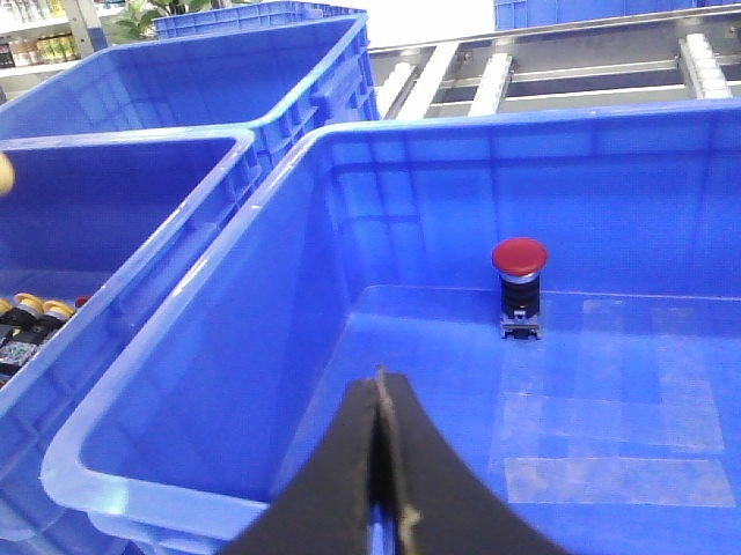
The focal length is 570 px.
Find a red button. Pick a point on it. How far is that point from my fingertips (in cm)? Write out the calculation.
Where the fingertips would meet: at (381, 420), depth ~ 11.7 cm
Red button: at (519, 257), depth ~ 41.7 cm
Forward = object depth - fingertip depth = 41.7 - 11.7 = 30.0 cm
Right of the fingertips ~ 10.8 cm
Down from the fingertips ~ -3.7 cm
Total distance = sqrt(forward**2 + right**2 + down**2) = sqrt(30.0**2 + 10.8**2 + (-3.7)**2) = 32.1 cm
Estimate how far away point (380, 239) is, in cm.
50.5
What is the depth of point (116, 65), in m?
0.86
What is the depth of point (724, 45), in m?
0.93
